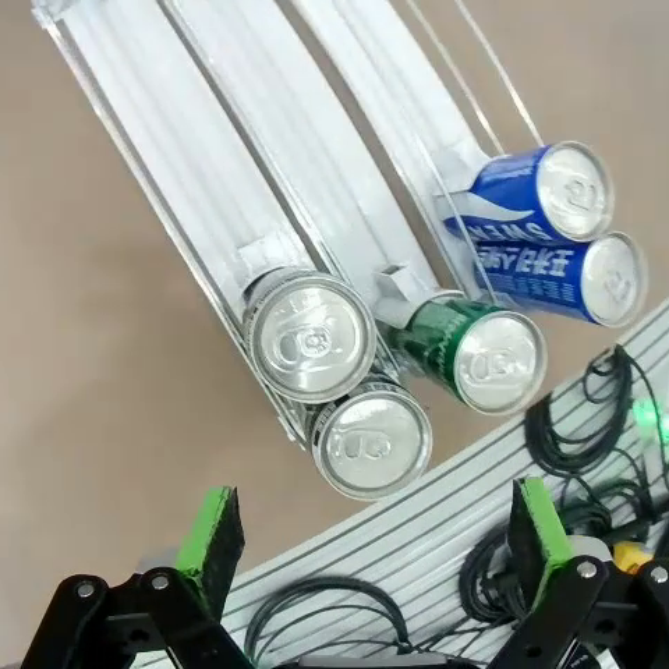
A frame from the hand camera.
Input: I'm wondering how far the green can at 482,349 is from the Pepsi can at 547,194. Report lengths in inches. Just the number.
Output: 3.2
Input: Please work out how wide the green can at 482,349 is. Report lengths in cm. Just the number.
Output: 4.7
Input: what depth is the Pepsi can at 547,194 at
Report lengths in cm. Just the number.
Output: 21.7
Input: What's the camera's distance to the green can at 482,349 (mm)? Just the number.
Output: 227
